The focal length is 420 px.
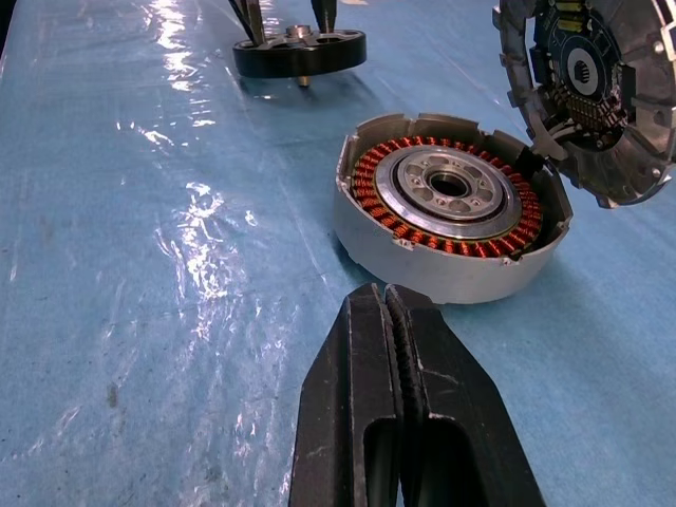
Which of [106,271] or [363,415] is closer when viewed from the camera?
[363,415]

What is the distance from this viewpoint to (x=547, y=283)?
17.8cm

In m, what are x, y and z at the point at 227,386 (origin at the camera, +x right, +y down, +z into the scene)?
(-0.034, 0.042, 0.136)

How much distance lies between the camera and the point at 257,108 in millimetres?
253

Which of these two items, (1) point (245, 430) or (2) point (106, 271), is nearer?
(1) point (245, 430)

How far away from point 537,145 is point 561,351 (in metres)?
0.08

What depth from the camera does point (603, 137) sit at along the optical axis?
5.40 inches

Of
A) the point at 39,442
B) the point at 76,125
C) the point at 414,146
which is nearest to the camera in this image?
the point at 39,442

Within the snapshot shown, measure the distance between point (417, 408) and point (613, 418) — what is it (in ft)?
0.38

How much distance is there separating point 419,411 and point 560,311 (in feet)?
0.44

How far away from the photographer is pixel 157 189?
0.644 ft

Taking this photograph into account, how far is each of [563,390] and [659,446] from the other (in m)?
0.03

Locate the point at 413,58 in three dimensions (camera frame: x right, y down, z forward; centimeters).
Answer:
(6.3, -15.4, 32.0)

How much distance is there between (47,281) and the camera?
157mm

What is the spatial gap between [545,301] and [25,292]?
20.2 cm

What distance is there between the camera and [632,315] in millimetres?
170

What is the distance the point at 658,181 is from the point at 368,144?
0.348 ft

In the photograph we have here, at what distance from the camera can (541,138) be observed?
0.553ft

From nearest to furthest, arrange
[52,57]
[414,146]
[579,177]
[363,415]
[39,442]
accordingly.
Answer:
[363,415], [39,442], [579,177], [414,146], [52,57]

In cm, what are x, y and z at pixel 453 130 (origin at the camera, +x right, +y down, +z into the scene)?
(5.6, -5.9, 19.3)

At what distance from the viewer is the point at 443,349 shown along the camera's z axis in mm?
70

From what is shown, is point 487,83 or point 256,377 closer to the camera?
point 256,377

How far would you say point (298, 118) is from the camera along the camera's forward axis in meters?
0.25
